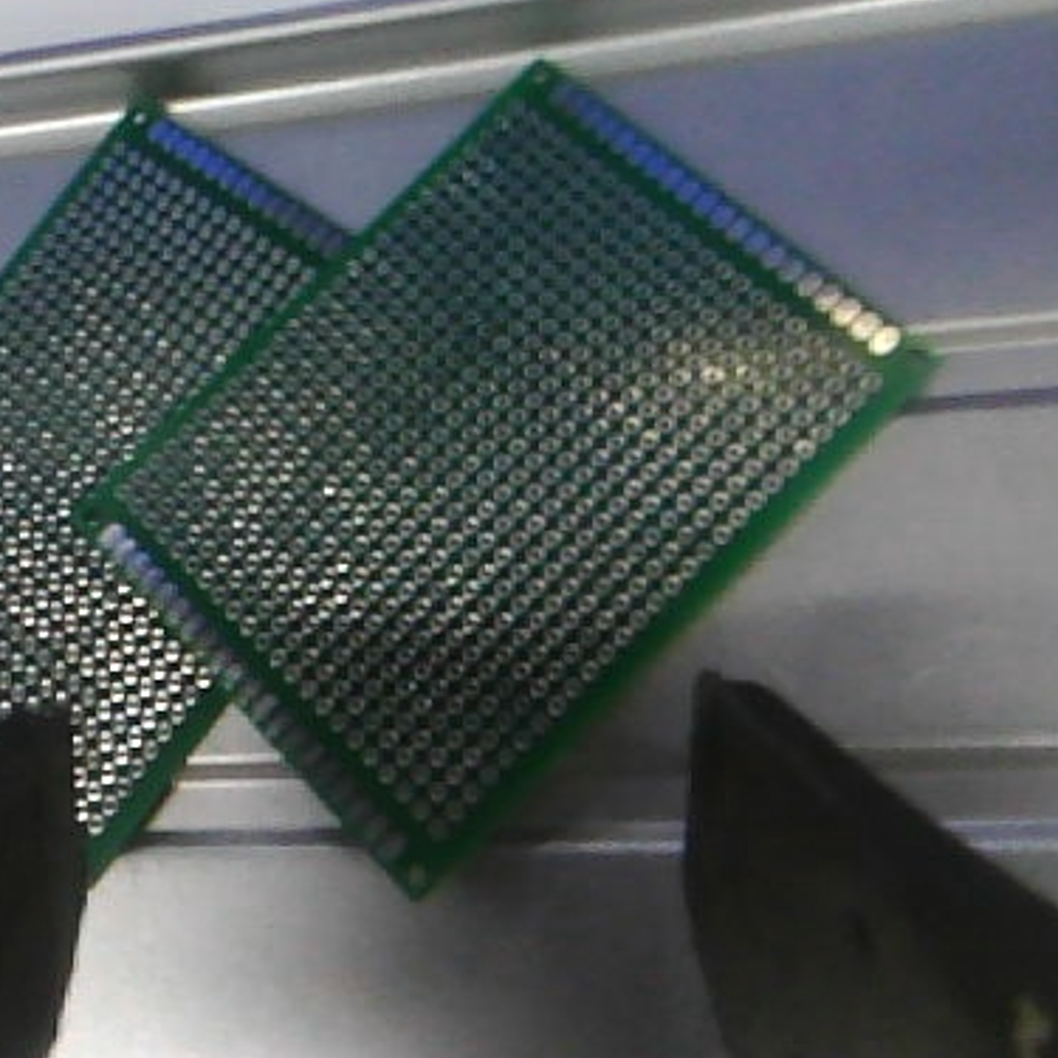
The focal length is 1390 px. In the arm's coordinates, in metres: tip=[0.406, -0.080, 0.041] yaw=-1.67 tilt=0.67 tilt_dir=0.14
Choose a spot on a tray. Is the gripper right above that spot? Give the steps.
Tray: at (994, 108)
Going straight down, the gripper lands at: (455, 811)
Offset right in the picture ~ 0.064 m
Offset up in the picture ~ 0.075 m
Picture right, in the arm's axes = (cos(yaw), sin(yaw)) = (cos(-1.67), sin(-1.67)) = (-0.099, -0.995)
Picture up, in the arm's axes = (-sin(yaw), cos(yaw)) = (0.995, -0.099)
Move = offset right * picture right + offset up * picture up = 0.064 * (-0.099, -0.995) + 0.075 * (0.995, -0.099) = (0.068, -0.071) m
Target = tip + move = (0.406, -0.080) + (0.068, -0.071) = (0.474, -0.151) m
Distance to move = sqrt(0.068**2 + (-0.071)**2) = 0.098 m
Lined up (within 0.02 m)? 0.098 >= 0.02, so no
